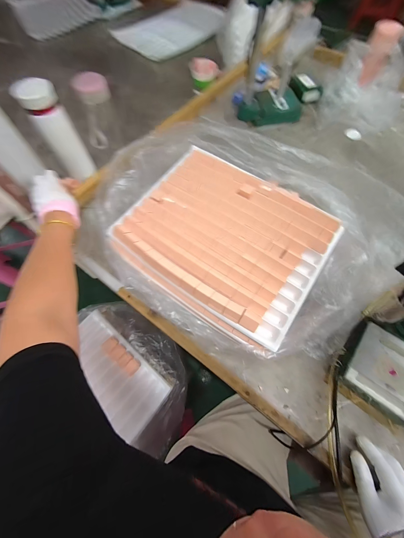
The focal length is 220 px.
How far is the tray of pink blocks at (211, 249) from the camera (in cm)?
44.9
